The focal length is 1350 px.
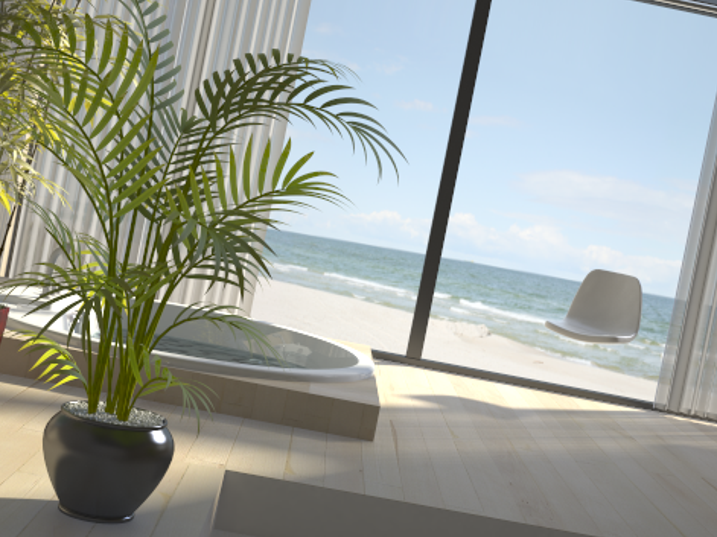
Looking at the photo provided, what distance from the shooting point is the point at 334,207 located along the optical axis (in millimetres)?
17027

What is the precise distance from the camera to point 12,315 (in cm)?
491

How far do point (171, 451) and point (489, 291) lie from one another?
46.3 ft

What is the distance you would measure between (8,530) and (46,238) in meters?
3.88

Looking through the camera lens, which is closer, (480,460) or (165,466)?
(165,466)

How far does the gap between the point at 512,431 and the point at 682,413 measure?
1.78 meters

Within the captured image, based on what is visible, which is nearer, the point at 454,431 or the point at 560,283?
the point at 454,431

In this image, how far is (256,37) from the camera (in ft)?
21.8

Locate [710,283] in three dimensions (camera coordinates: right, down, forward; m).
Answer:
(1.78, 0.08, 6.75)

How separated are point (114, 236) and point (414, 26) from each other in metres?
14.2

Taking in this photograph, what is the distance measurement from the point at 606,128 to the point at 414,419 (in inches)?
479

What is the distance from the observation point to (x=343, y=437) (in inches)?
183

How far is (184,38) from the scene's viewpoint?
6.64m

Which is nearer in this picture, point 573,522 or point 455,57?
point 573,522

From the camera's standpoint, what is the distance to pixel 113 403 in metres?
3.17

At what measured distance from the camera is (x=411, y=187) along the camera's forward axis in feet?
56.0

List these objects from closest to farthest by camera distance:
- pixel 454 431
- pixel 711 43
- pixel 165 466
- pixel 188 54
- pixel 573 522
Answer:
pixel 165 466 → pixel 573 522 → pixel 454 431 → pixel 188 54 → pixel 711 43

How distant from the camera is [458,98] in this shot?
6.76 m

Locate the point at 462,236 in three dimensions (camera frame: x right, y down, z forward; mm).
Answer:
(1320, -408, 17085)

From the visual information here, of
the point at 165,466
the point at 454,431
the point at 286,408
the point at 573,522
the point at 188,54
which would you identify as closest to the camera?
the point at 165,466

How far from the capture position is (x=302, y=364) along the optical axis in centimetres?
599

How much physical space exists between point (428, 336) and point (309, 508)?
527 inches

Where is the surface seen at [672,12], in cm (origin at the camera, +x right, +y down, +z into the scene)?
(394, -321, 1668)
